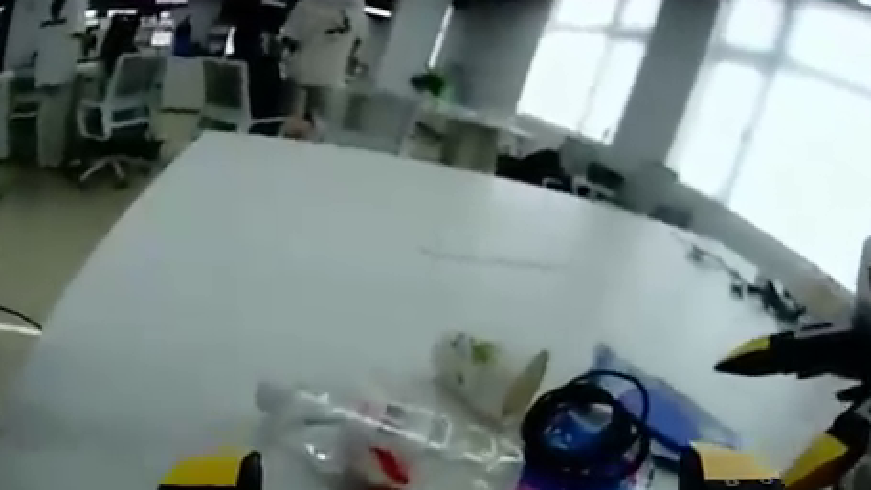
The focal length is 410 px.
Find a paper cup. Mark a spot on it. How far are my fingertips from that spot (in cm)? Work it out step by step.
Where the fingertips would meet: pixel (450, 439), depth ≈ 12.4 cm
Paper cup: pixel (479, 370), depth ≈ 31.2 cm
Forward = object depth − fingertip depth = 31.2 − 12.4 = 18.8 cm
Right of the fingertips ≈ 1.9 cm
Down from the fingertips ≈ 1.8 cm
Total distance = √(forward² + right² + down²) = √(18.8² + 1.9² + 1.8²) = 19.0 cm
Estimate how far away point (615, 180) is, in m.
2.657
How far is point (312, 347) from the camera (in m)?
0.342
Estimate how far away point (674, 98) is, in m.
2.623
